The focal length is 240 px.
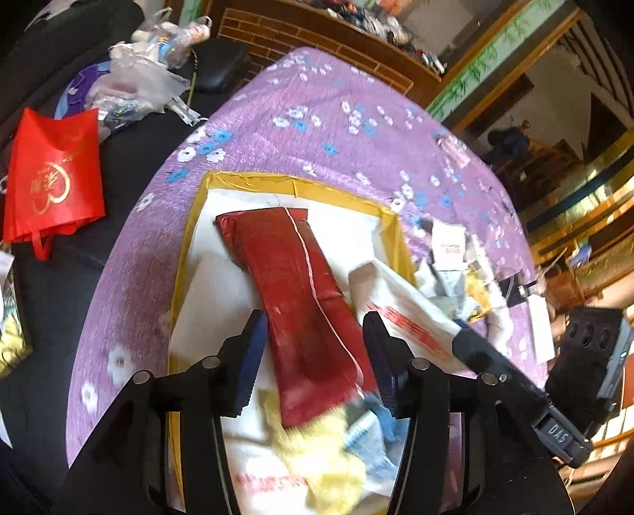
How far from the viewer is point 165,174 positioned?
184mm

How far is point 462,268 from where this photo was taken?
291 mm

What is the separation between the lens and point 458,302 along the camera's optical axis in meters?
0.263

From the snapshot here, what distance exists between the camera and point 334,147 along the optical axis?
0.995 feet

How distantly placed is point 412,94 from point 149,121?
3.774 ft

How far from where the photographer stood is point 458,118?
1040 millimetres

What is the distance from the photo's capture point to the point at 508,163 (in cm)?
232.6

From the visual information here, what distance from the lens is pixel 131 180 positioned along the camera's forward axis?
0.473 meters

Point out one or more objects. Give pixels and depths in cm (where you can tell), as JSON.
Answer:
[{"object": "yellow-rimmed box", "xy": [190, 237], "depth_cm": 14.7}, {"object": "dark red foil packet", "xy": [293, 293], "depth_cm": 14.3}, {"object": "red bag", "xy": [51, 178]}]

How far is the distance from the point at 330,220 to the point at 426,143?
39.6 cm

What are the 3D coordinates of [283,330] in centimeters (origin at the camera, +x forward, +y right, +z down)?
(12.8, -1.6, 3.9)

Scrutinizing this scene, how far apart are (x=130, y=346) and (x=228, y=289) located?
0.088m

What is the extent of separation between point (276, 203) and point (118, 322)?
0.158m

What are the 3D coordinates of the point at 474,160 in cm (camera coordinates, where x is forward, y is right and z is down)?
(61.9, 52.2, -32.1)

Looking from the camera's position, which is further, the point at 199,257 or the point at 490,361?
the point at 199,257

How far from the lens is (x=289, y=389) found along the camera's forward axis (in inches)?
4.45

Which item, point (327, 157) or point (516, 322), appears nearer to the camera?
point (327, 157)

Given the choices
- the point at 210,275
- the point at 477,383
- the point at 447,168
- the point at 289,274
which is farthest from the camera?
the point at 447,168
